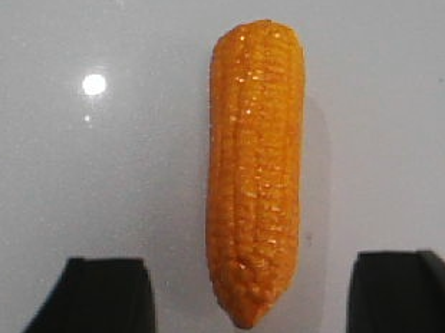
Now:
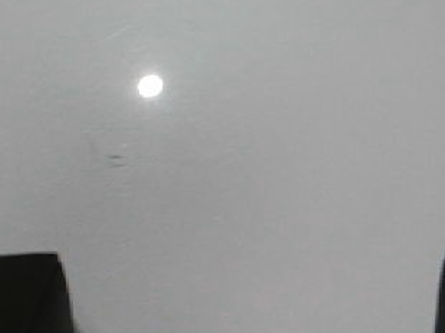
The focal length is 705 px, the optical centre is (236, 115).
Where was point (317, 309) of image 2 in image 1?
out of view
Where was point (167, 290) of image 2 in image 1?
out of view
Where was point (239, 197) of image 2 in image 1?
out of view
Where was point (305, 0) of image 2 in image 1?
out of view
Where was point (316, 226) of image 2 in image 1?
out of view
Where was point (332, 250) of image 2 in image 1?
out of view
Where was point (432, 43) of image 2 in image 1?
out of view
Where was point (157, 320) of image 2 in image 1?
out of view
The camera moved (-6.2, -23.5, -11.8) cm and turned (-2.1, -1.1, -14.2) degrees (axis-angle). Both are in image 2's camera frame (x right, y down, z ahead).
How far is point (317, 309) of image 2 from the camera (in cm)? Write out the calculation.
Match in image 1: out of view, so can't triangulate
Depth by eye ≈ 50.3 cm
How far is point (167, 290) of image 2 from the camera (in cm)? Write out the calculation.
Match in image 1: out of view, so can't triangulate
Depth by eye ≈ 50.4 cm
